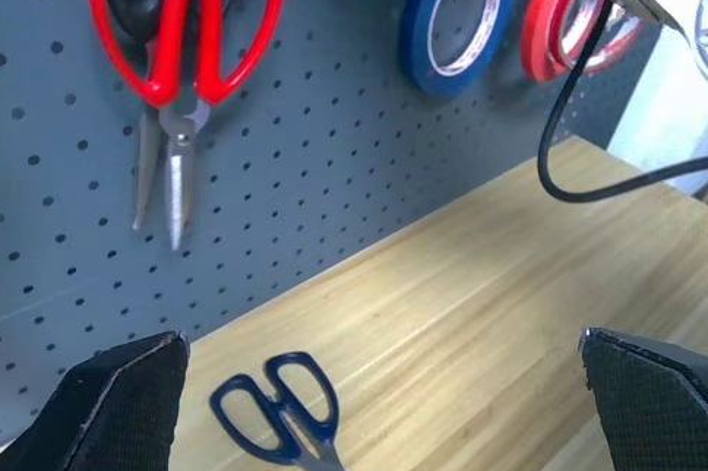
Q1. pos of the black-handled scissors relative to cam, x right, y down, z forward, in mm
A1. (-4, 108, 367)

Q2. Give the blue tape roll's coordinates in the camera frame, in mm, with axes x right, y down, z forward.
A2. (88, -163, 432)

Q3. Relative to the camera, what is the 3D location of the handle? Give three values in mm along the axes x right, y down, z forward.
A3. (-8, 88, 385)

